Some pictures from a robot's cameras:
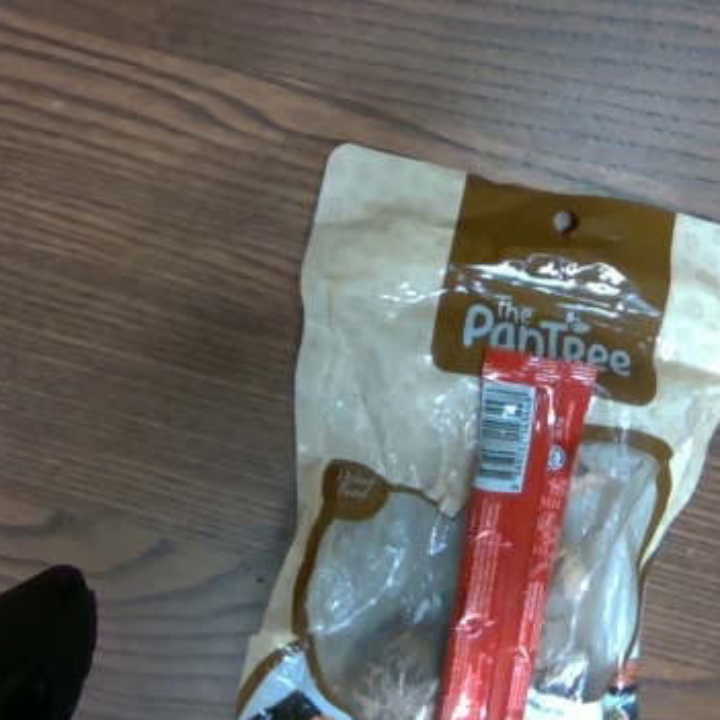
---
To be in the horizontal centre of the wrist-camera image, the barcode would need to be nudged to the left.
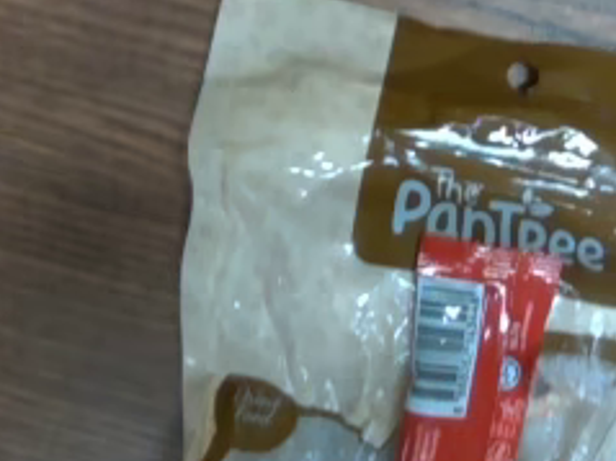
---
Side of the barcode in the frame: right.
